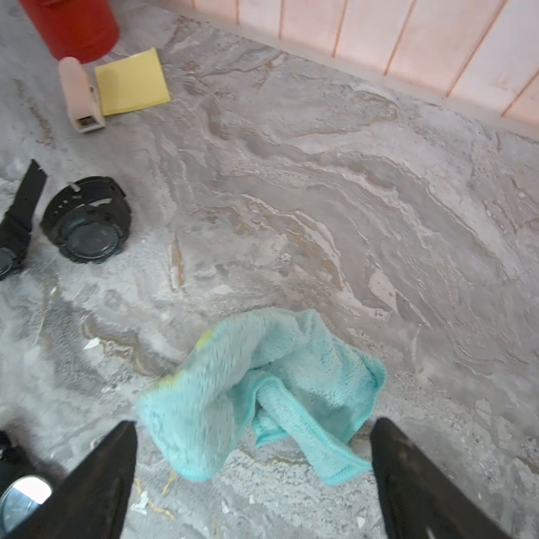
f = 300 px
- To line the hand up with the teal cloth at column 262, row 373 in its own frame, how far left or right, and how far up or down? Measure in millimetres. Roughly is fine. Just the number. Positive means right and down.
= -2, 69
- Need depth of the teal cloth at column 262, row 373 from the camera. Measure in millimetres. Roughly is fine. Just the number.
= 210
